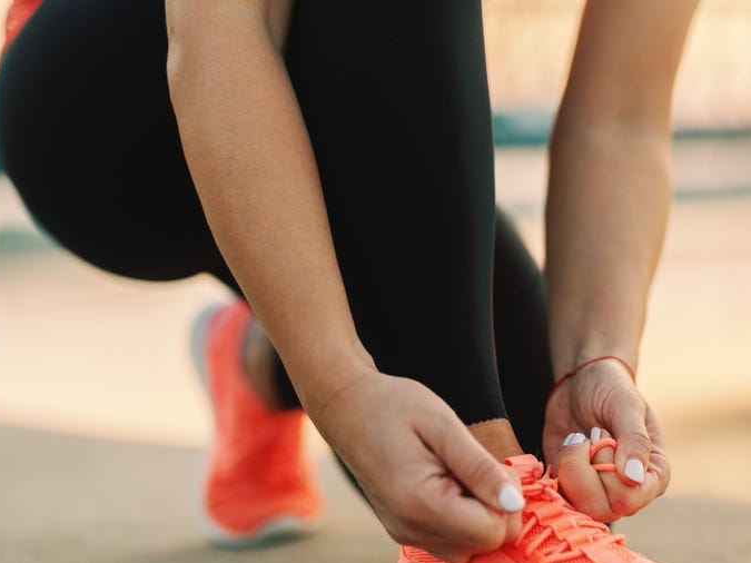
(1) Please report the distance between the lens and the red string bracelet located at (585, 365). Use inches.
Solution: 57
